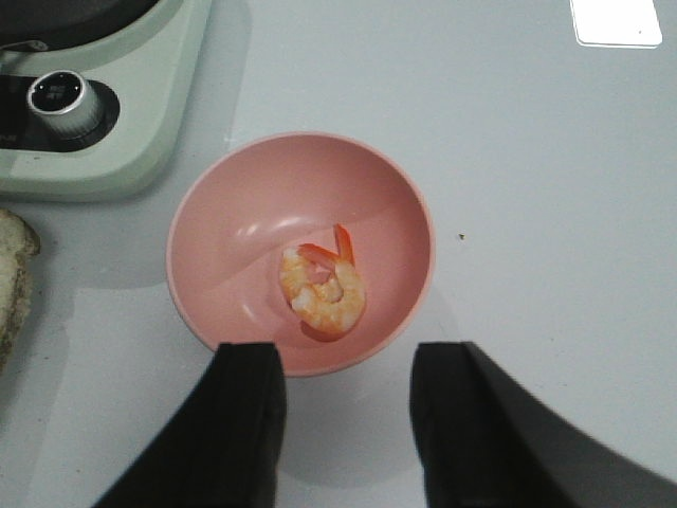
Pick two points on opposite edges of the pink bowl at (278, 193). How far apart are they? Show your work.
Real size ≈ 13.4 cm
Opposite edges: (178, 209), (424, 292)
Apparent size = √((424 - 178)² + (292 - 209)²) = 260 px
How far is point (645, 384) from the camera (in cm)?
28.6
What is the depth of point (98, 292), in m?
0.318
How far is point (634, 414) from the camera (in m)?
0.280
